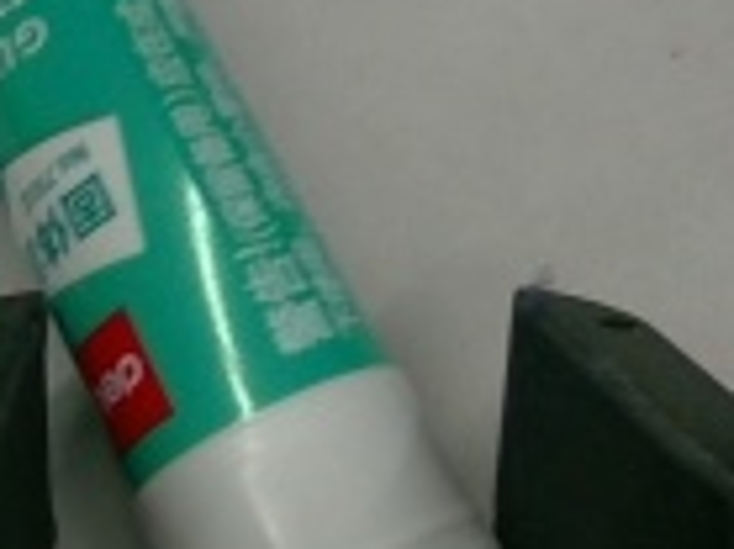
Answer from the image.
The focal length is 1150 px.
**Question:** What's the range from the camera to point (x=562, y=197), in cm? Digits only.
**Answer:** 12.9

**Question:** how far is point (x=92, y=44) from point (x=562, y=197) in real life
Report lengths in cm. Digits only.
**Answer:** 5.5

**Question:** Compute the depth of point (x=477, y=456) in camera coordinates. Report lengths in cm. Digits only.
**Answer:** 11.7

